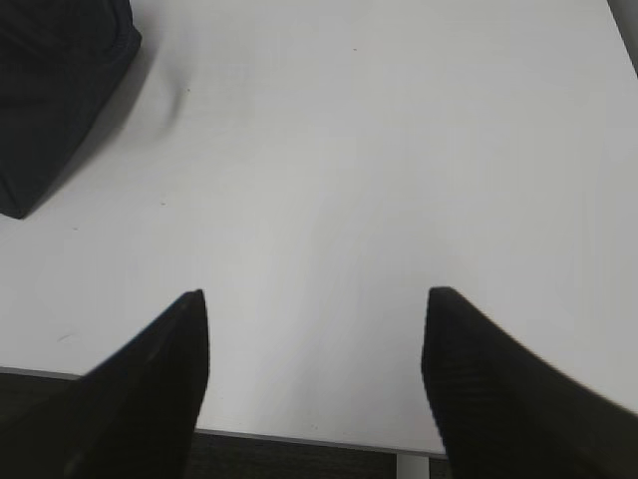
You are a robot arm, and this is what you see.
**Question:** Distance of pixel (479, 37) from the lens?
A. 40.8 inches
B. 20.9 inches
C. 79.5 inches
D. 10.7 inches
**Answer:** B

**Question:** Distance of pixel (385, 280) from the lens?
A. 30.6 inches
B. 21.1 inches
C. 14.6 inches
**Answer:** C

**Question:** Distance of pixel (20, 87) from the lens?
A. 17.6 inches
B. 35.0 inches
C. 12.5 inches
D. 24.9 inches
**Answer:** C

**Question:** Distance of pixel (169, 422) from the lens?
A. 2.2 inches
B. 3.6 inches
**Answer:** B

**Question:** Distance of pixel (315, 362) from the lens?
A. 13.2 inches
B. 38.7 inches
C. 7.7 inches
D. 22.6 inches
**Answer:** A

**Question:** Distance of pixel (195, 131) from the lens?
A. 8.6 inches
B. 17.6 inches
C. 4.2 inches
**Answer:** B

